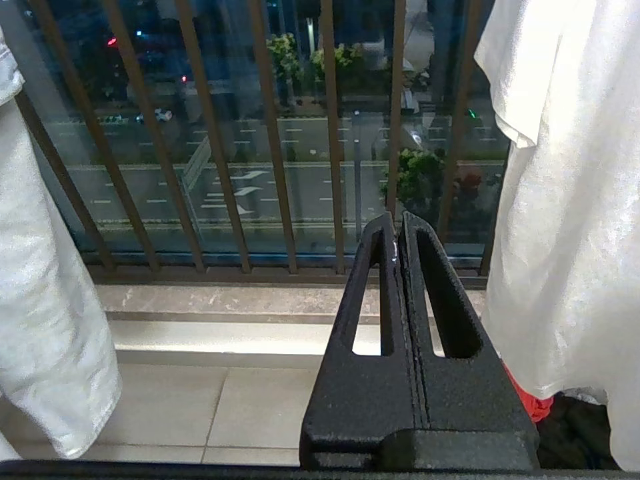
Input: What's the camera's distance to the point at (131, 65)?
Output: 89.8 centimeters
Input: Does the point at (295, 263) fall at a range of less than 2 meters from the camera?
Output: yes
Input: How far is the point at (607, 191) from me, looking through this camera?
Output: 41.6 centimeters
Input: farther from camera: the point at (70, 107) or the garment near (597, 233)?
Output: the point at (70, 107)
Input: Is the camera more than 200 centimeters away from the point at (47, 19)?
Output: no
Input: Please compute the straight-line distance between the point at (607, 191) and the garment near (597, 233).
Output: 4.9 centimeters
